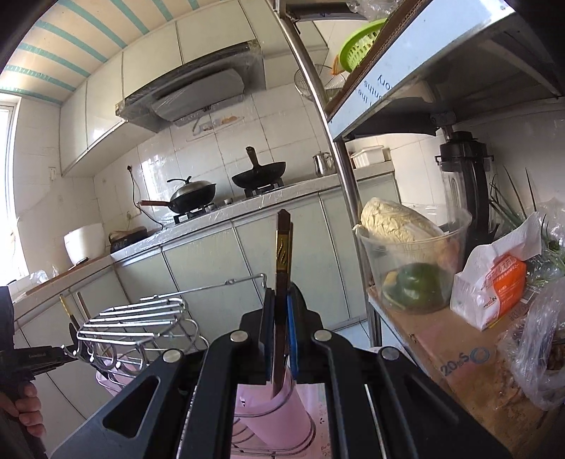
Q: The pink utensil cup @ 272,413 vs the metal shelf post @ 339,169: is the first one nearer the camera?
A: yes
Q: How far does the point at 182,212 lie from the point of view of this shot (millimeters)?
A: 1158 mm from the camera.
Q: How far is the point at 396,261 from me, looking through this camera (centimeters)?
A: Somewhere near 37.1 cm.
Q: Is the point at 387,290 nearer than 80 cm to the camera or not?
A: yes
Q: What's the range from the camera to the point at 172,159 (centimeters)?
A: Close to 136.5 cm.
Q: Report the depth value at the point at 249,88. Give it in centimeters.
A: It's roughly 121.8 cm from the lens.
